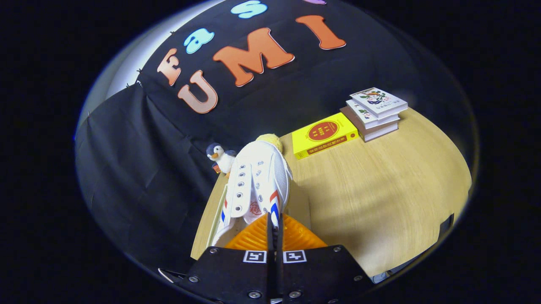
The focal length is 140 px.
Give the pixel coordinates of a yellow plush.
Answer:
[270, 139]

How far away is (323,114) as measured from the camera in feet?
2.365

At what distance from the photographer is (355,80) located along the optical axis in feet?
1.746

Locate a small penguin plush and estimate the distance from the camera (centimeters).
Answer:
(220,158), 69.9 centimeters

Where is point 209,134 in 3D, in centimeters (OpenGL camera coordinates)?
(-49.2, 20.1, -93.6)

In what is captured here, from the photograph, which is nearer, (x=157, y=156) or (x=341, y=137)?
(x=341, y=137)

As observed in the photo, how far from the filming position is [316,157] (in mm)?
504

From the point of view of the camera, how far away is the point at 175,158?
35.87 inches

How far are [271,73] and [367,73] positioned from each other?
52.5 centimetres

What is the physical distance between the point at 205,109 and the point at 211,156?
400mm

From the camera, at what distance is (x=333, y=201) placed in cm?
33.4

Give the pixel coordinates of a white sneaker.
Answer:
(257, 185)

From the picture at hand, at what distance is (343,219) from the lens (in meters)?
0.275

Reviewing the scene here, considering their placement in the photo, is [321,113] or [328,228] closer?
[328,228]

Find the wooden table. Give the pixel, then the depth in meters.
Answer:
[381,194], 0.260 meters

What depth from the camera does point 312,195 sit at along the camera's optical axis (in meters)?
0.389

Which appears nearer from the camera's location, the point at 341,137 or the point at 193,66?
the point at 341,137

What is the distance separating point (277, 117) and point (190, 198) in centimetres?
96.1

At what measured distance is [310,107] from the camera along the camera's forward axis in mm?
706

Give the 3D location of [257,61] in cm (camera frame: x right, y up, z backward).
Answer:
(-9.0, 56.4, -54.4)

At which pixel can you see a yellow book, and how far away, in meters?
(325, 135), 0.507 meters

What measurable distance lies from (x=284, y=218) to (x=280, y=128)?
0.761 meters
